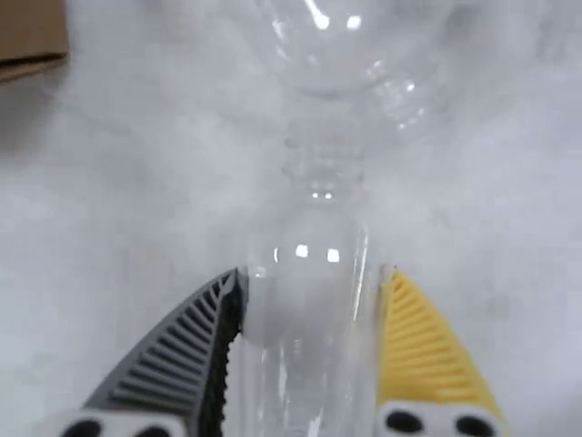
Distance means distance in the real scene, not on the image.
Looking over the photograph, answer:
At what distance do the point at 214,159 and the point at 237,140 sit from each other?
0.01 metres

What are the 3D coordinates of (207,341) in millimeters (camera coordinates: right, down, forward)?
(-20, 29, 98)

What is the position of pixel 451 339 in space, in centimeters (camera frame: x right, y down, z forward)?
(3.8, 2.8, 9.8)

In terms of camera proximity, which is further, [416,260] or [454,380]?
[416,260]

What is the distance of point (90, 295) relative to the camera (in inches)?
6.61

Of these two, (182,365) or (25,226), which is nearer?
(182,365)

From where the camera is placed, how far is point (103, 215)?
153 mm

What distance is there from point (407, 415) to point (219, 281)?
66 mm

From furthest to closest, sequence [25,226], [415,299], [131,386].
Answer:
[25,226] > [415,299] > [131,386]

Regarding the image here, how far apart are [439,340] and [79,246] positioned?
0.13m

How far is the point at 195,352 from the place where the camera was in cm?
9.4

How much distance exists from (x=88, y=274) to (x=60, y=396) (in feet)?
0.24

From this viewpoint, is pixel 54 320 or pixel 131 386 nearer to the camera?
pixel 131 386

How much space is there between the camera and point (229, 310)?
0.12m

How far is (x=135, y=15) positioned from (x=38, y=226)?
3.43 inches

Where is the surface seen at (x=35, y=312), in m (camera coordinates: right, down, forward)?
(-0.108, 0.039, 0.173)

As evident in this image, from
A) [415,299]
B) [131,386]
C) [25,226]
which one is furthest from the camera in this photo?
[25,226]

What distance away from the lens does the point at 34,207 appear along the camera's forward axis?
15.4 centimetres

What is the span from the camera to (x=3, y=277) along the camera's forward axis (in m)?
0.17

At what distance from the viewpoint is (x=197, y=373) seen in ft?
0.29

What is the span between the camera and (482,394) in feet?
0.27

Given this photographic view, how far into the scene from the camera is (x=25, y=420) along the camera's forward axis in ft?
0.65

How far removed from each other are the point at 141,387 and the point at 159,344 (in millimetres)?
13
